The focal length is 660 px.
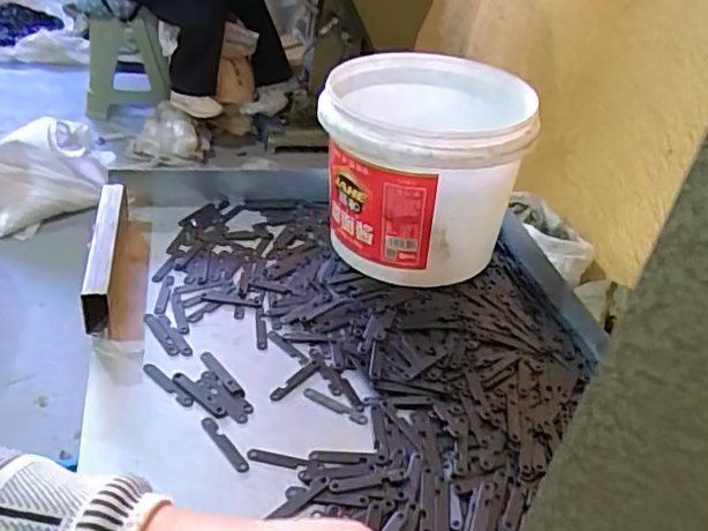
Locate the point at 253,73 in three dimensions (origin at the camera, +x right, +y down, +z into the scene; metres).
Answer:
(-0.393, -0.747, 2.551)

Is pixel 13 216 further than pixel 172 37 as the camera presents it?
No

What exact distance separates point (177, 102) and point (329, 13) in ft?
2.123

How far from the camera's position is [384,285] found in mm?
595

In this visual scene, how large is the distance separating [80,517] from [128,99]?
256.6 cm

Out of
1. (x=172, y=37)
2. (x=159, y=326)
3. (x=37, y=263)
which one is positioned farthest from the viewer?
(x=172, y=37)

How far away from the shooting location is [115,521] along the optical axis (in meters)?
0.268

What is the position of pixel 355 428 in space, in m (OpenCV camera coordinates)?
(0.001, 0.115, 0.462)

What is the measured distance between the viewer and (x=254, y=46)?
243.6 centimetres

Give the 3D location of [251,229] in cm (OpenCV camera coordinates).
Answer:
(-10.1, -3.6, 65.0)

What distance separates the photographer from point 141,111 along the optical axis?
2512 mm

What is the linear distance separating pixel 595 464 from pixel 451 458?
37.1cm

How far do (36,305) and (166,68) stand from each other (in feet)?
3.762

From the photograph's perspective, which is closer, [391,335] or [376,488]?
[376,488]

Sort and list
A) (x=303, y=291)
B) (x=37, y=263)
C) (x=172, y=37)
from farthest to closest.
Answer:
(x=172, y=37)
(x=37, y=263)
(x=303, y=291)

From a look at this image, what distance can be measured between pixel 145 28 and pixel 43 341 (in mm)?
1324

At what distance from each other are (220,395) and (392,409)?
125mm

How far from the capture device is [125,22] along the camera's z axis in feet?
8.197

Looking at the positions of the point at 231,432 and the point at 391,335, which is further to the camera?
the point at 391,335

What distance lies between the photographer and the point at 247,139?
246.4 centimetres

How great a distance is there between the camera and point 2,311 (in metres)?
1.692

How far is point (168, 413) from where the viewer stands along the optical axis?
452 mm

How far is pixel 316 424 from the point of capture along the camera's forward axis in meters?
0.460
